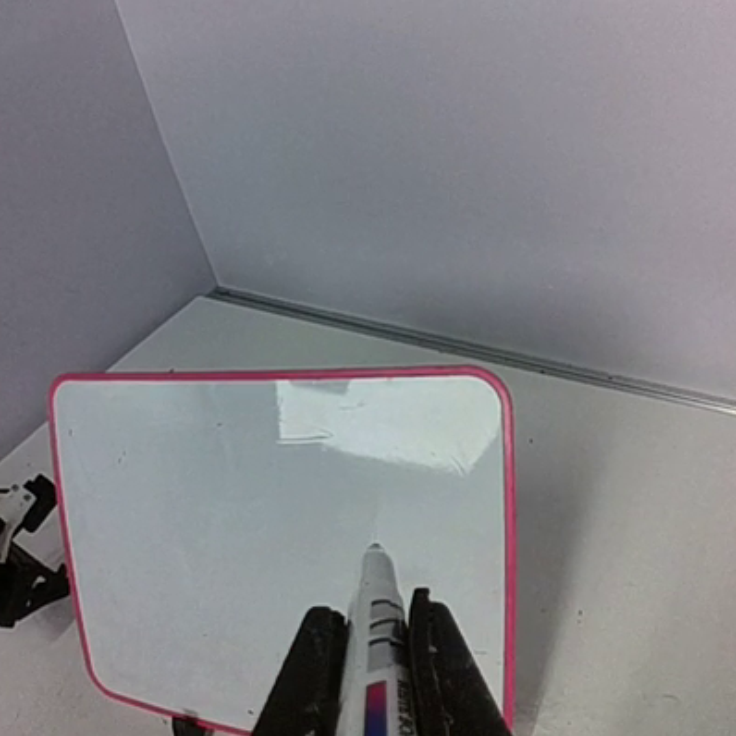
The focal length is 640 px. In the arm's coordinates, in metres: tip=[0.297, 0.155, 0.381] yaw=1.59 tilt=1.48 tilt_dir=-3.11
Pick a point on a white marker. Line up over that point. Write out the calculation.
White marker: at (376, 725)
Spot straight below the gripper: (387, 630)
Offset right in the picture ~ 0.003 m
Offset up in the picture ~ -0.025 m
Picture right, in the arm's axes = (cos(yaw), sin(yaw)) = (cos(1.59), sin(1.59)) = (-0.019, 1.000)
Picture up, in the arm's axes = (-sin(yaw), cos(yaw)) = (-1.000, -0.019)
Move = offset right * picture right + offset up * picture up = 0.003 * (-0.019, 1.000) + (-0.025) * (-1.000, -0.019) = (0.025, 0.003) m
New position = tip + move = (0.297, 0.155) + (0.025, 0.003) = (0.322, 0.158) m
Distance to move = sqrt(0.025**2 + 0.003**2) = 0.025 m
Lined up already (within 0.02 m)? 0.025 >= 0.02, so no
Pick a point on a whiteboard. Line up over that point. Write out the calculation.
Whiteboard: at (224, 496)
Spot straight below the gripper: (387, 630)
Offset right in the picture ~ -0.143 m
Offset up in the picture ~ 0.224 m
Picture right, in the arm's axes = (cos(yaw), sin(yaw)) = (cos(1.59), sin(1.59)) = (-0.019, 1.000)
Picture up, in the arm's axes = (-sin(yaw), cos(yaw)) = (-1.000, -0.019)
Move = offset right * picture right + offset up * picture up = -0.143 * (-0.019, 1.000) + 0.224 * (-1.000, -0.019) = (-0.221, -0.147) m
New position = tip + move = (0.297, 0.155) + (-0.221, -0.147) = (0.076, 0.008) m
Distance to move = sqrt((-0.221)**2 + (-0.147)**2) = 0.265 m
Lined up already (within 0.02 m)? 0.265 >= 0.02, so no
